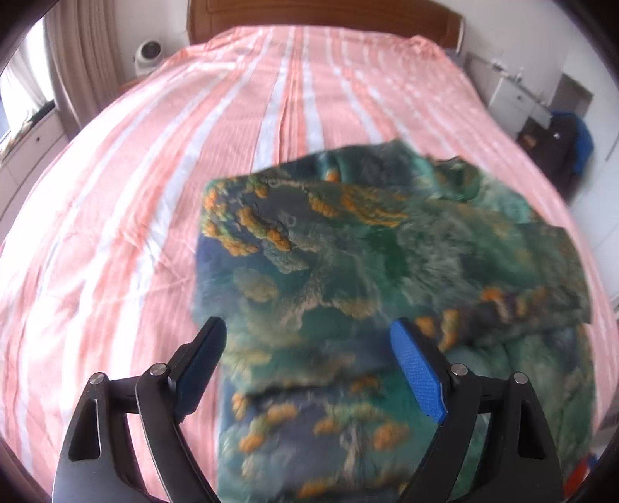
(1) the point at (173, 125) or the point at (272, 91) nearer to camera
Solution: The point at (173, 125).
(2) When you look at this picture and think about how far things are from the camera, which would you say is nearer, the point at (389, 69) or the point at (287, 110)?
Solution: The point at (287, 110).
(3) Give the depth of the point at (162, 308) relative to the camera. (Unit: inches)
Solution: 8.0 inches.
(4) What's the camera depth reading for the point at (314, 391) (inches)?
Solution: 5.9 inches.
(5) How distant is the point at (314, 391) from the point at (272, 91) (inches)?
Solution: 25.5 inches.
(6) How far away from the viewer does the point at (134, 240) sit (inches)?
Solution: 9.5 inches.
